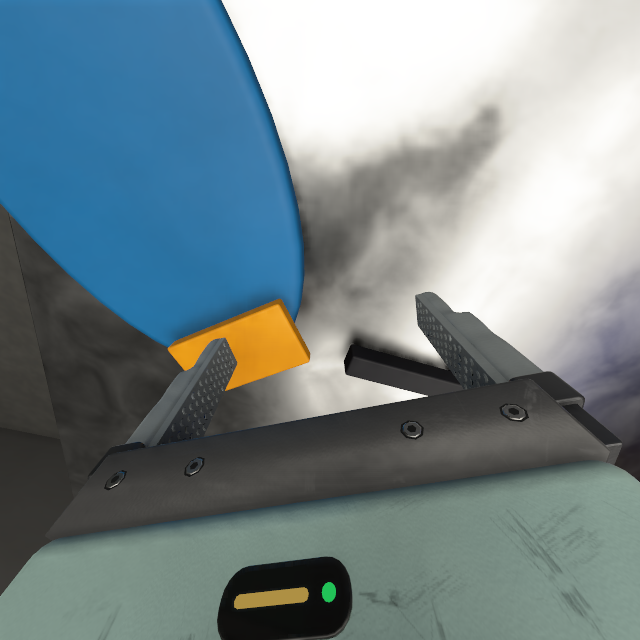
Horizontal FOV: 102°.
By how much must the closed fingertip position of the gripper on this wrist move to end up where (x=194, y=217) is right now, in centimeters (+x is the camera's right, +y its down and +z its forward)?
(-7.5, -6.7, 0.1)

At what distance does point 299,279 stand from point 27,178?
0.532 ft

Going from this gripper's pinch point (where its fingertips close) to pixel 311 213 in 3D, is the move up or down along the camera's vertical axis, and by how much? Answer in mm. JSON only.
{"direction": "up", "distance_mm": 79}

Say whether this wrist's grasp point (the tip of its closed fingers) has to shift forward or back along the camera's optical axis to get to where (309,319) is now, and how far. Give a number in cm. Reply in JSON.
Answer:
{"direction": "forward", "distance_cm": 6.0}

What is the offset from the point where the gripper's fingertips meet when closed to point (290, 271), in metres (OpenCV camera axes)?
(-0.019, -0.038, 0.015)

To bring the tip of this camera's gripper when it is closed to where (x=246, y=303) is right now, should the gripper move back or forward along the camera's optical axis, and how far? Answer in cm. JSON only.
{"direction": "forward", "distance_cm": 2.6}

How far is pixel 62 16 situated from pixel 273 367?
20.2 centimetres

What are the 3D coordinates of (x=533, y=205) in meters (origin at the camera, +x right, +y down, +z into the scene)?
(0.141, -0.076, 0.171)

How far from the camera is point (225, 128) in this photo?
0.439 feet

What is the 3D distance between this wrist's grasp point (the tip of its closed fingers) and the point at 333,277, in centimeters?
5.9

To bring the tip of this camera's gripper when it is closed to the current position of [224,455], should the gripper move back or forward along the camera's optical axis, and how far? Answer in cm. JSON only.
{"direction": "back", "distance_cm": 9.1}

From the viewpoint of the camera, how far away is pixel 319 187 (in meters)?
0.17

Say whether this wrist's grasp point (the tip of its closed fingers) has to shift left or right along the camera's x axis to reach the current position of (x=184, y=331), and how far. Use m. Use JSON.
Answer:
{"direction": "left", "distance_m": 0.100}

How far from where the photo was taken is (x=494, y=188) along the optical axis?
6.58 inches

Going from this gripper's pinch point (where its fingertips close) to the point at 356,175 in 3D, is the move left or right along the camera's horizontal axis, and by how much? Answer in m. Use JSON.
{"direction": "right", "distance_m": 0.023}

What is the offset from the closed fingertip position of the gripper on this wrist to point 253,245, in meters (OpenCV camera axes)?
(-0.042, -0.053, 0.008)

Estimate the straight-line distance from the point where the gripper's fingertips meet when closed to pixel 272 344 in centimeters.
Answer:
4.4

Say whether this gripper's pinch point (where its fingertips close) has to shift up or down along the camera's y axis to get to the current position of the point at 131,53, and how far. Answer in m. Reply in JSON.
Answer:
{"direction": "up", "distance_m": 0.131}

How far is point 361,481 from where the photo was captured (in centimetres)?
4.8

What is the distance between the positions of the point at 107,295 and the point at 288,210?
0.453ft
